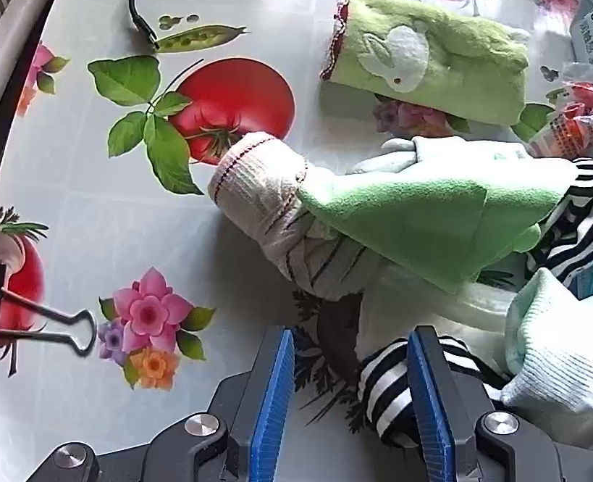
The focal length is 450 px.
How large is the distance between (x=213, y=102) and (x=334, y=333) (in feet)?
0.454

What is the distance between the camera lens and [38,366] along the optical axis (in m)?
0.199

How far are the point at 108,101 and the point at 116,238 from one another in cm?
8.3

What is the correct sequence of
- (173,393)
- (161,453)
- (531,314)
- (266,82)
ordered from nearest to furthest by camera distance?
(161,453)
(531,314)
(173,393)
(266,82)

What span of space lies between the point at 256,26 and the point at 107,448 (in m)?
0.248

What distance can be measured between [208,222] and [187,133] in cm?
5.2

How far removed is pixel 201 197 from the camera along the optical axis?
221 mm

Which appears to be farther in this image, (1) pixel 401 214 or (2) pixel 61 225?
(2) pixel 61 225

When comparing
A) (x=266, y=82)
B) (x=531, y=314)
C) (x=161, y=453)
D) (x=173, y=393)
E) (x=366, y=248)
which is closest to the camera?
(x=161, y=453)

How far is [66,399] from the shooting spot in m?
0.195

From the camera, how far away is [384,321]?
0.187 meters

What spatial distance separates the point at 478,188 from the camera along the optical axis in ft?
0.485

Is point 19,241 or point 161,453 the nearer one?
point 161,453

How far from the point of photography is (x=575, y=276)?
19.8 centimetres

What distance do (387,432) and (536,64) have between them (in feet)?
0.800

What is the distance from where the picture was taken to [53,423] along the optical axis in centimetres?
19.2

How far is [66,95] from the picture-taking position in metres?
0.233

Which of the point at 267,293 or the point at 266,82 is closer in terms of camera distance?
the point at 267,293

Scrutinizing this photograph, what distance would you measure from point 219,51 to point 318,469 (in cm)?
23.1

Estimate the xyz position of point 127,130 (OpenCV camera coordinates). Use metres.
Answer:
(-0.095, -0.060, 0.230)

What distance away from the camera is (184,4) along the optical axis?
251mm

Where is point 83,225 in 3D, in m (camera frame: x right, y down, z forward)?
(-0.113, -0.008, 0.217)

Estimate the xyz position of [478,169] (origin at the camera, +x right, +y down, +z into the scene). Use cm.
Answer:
(6.6, -2.6, 15.1)
